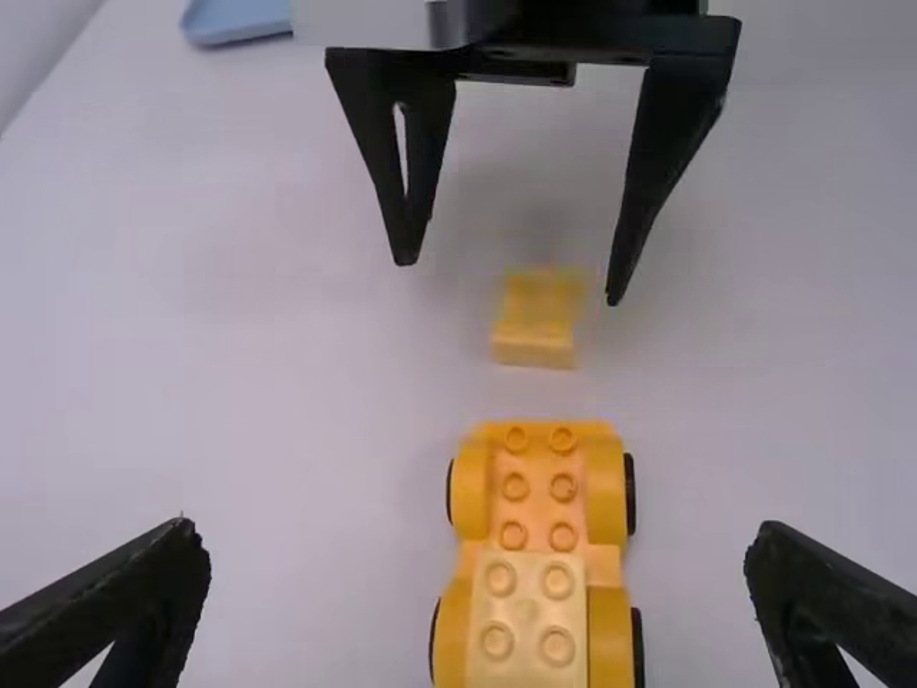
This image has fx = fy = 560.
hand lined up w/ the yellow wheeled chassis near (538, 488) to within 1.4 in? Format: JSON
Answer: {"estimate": false}
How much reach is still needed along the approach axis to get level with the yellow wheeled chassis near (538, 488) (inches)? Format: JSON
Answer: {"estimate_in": 2.7}
